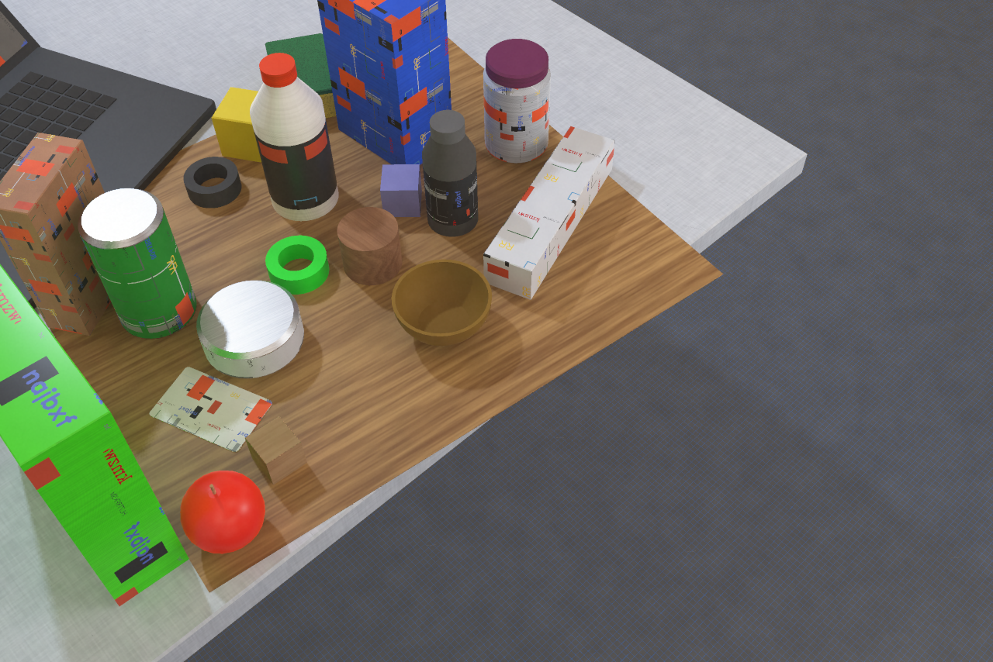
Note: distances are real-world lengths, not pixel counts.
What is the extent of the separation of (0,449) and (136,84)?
17.28 inches

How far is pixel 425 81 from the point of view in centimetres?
96.7

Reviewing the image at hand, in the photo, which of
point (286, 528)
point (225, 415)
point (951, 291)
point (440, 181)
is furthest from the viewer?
point (951, 291)

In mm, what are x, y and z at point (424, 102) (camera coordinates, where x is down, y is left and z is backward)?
(-214, 67, -984)

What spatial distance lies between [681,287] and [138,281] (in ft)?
1.511

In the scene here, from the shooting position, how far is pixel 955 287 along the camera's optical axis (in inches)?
74.64

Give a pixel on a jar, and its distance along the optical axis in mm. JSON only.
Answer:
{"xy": [517, 100], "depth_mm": 965}

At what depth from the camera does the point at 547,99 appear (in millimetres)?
987

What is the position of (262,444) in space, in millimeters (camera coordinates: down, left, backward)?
(87, 178, -799)

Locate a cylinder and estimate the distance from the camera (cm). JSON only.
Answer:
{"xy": [370, 246], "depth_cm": 90.6}

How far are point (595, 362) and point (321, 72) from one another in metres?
0.872

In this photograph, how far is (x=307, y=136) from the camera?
914 millimetres

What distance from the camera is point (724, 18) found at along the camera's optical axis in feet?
7.868

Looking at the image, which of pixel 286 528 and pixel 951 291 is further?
pixel 951 291

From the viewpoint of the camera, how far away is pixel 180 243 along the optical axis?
3.189 ft

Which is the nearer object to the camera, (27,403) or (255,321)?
(27,403)

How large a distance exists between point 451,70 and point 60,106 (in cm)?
40.4

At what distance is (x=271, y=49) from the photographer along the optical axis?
108.9cm

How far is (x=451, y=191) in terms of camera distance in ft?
3.045
